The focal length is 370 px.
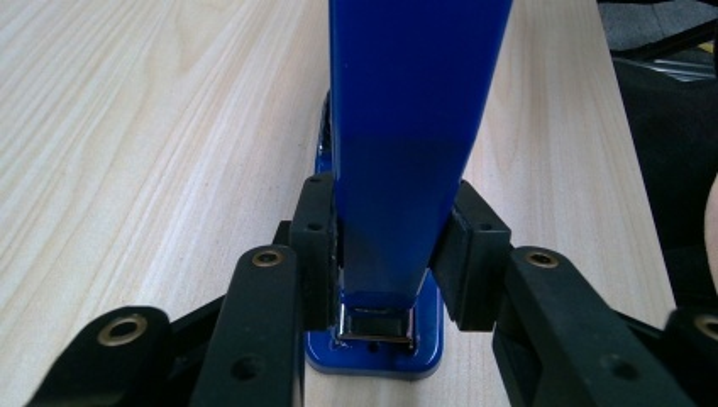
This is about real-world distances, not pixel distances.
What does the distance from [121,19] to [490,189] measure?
24.7 centimetres

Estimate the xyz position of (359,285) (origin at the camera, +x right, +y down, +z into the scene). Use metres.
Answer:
(0.000, 0.022, 0.098)

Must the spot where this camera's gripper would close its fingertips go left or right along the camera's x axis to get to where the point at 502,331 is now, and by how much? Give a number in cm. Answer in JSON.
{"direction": "right", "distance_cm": 1.9}

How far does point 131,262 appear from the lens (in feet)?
0.502

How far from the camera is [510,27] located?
0.756 ft

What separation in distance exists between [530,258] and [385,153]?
0.112 feet

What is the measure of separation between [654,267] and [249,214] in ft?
0.573

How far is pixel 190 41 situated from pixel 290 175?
0.393 ft

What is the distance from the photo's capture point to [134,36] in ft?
0.734

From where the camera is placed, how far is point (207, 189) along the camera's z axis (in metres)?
0.170

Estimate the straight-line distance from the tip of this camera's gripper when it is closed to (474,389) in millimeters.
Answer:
74

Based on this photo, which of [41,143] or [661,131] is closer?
[41,143]

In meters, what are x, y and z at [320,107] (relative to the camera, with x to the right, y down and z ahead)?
(-0.020, -0.051, 0.195)

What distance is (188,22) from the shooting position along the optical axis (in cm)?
23.0

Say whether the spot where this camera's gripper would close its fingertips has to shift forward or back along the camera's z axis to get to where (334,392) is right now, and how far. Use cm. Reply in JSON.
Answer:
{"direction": "forward", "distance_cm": 1.8}

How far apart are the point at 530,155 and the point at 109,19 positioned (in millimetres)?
266

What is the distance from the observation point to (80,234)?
6.25 inches

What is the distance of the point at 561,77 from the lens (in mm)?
208

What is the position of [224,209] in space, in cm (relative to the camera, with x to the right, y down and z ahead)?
(-6.1, 0.3, 16.5)

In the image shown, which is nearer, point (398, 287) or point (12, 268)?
point (398, 287)

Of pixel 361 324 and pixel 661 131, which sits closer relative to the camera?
pixel 361 324

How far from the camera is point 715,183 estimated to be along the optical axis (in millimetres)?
202

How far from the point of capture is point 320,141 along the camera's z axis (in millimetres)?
170

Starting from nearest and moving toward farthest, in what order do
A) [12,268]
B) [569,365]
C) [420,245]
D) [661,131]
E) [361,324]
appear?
[569,365]
[420,245]
[361,324]
[12,268]
[661,131]

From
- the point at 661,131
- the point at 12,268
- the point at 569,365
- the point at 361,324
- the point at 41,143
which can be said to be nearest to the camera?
the point at 569,365

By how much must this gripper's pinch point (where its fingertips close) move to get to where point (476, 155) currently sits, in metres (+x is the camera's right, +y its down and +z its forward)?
(0.048, -0.026, 0.069)

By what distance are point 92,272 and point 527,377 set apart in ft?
0.539
